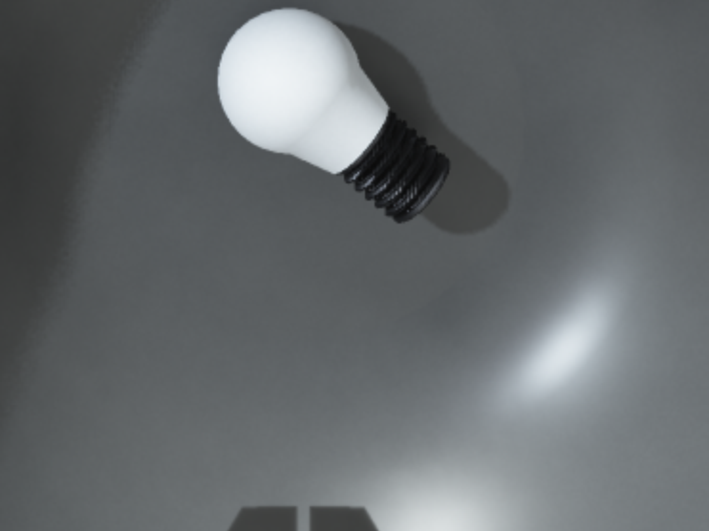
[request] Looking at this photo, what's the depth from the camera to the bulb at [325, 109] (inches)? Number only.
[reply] 8.7
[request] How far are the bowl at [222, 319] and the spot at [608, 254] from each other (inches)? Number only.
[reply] 2.7
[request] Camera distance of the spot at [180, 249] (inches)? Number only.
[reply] 9.7
